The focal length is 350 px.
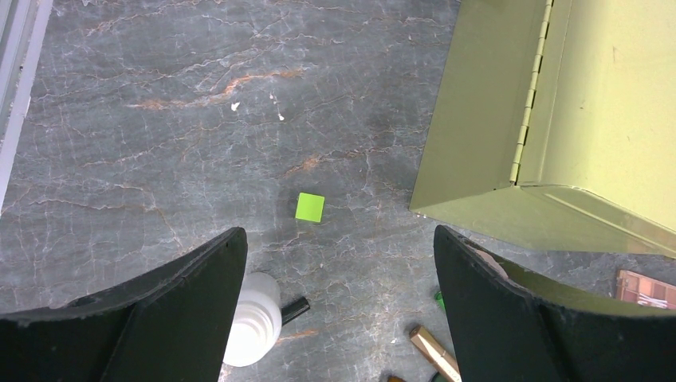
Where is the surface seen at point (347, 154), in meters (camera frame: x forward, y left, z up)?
(0.366, -0.005, 0.039)

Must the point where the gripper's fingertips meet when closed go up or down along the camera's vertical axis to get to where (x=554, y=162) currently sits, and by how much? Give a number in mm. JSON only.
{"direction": "up", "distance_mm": 34}

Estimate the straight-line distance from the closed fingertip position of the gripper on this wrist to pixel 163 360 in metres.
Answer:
0.083

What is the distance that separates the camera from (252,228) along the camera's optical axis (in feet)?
1.111

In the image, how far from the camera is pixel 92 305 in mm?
70

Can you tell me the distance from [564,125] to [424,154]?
19.1cm

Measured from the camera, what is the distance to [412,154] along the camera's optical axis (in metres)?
0.379

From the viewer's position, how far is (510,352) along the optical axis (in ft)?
0.265

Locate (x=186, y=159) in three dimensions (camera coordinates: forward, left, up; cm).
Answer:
(33.6, 15.3, 3.2)

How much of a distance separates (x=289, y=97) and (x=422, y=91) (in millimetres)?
149

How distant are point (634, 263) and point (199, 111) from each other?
528mm

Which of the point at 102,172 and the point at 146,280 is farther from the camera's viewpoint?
the point at 102,172

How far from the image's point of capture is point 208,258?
107 millimetres

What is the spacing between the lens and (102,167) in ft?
1.055

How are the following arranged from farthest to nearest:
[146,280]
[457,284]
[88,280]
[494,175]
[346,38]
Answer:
[346,38]
[88,280]
[494,175]
[457,284]
[146,280]

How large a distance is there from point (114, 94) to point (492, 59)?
34.9cm

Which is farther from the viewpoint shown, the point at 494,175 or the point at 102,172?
the point at 102,172

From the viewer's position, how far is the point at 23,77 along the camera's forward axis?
1.055ft

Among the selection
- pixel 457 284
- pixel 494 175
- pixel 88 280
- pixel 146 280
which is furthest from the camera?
pixel 88 280

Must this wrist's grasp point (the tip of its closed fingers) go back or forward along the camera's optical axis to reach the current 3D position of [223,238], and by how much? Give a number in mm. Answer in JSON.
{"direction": "back", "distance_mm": 23}

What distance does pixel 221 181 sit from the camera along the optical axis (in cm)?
33.9

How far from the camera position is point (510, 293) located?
0.081 m

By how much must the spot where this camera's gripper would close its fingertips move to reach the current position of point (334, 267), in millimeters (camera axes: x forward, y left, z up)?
(198, 7, -58)

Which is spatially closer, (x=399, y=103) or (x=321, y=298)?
(x=321, y=298)

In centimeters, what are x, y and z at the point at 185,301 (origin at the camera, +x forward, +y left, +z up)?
(9.1, 4.2, -2.9)

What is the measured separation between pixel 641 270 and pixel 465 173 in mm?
321

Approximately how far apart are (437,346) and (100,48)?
444 mm
